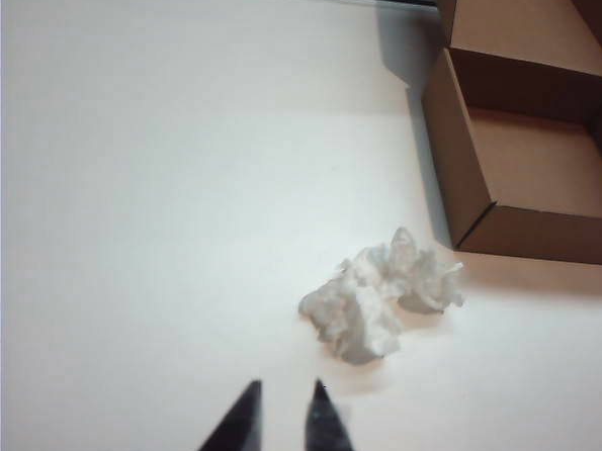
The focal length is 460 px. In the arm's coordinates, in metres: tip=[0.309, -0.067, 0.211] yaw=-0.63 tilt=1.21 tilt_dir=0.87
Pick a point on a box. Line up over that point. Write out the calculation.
Box: at (536, 173)
Where the gripper would land: below the image
Gap right in the image ≈ 0.243 m
Gap up in the image ≈ 0.288 m
Image right, in the arm's axes = (cos(yaw), sin(yaw)) = (cos(-0.63), sin(-0.63)) = (0.808, -0.589)
Image up, in the arm's axes = (-sin(yaw), cos(yaw)) = (0.589, 0.808)
Move = gap right × image right + gap up × image up = 0.243 × (0.808, -0.589) + 0.288 × (0.589, 0.808) = (0.366, 0.090) m
New position = tip + move = (0.309, -0.067) + (0.366, 0.090) = (0.675, 0.023) m
Distance to move = √(0.366² + 0.090²) = 0.377 m
Lined up before moving (within 0.02 m)? 0.377 ≥ 0.02, so no
